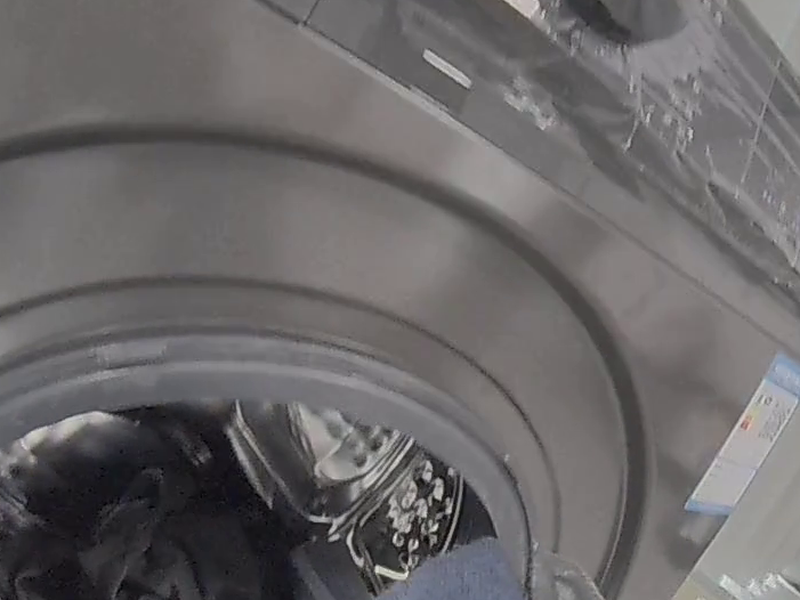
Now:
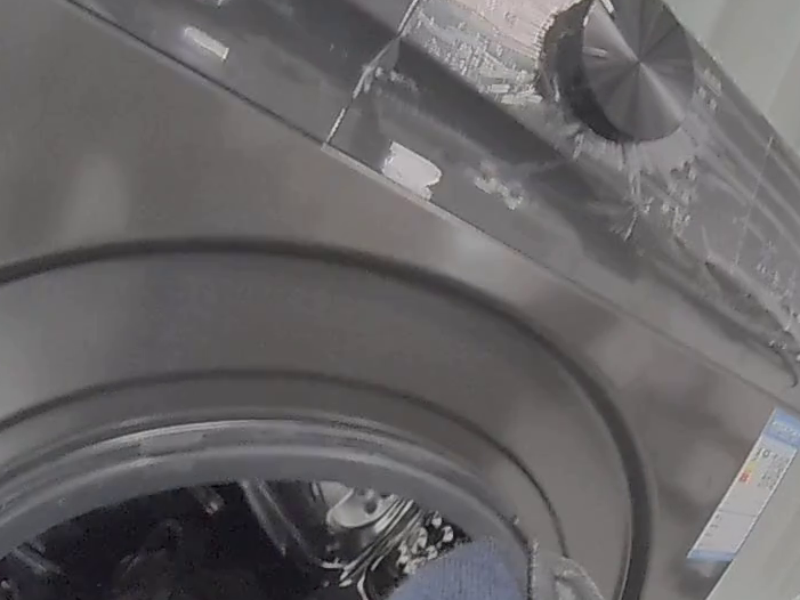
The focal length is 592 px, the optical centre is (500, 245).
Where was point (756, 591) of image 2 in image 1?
[746, 559]
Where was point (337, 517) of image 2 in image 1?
[325, 470]
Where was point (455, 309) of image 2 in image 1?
[441, 218]
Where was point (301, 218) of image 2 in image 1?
[275, 106]
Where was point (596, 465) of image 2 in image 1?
[590, 401]
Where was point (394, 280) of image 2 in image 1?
[375, 181]
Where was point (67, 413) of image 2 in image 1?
[23, 321]
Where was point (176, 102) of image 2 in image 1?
out of view
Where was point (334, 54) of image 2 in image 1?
out of view
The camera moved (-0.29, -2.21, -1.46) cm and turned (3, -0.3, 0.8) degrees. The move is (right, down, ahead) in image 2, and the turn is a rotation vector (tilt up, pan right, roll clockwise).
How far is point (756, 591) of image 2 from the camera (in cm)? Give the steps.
In image 1: (746, 559)
Lens distortion: too large to triangulate
Estimated depth ≈ 166.5 cm
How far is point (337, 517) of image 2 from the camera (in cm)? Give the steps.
In image 1: (325, 470)
Lens distortion: too large to triangulate
Estimated depth ≈ 55.3 cm
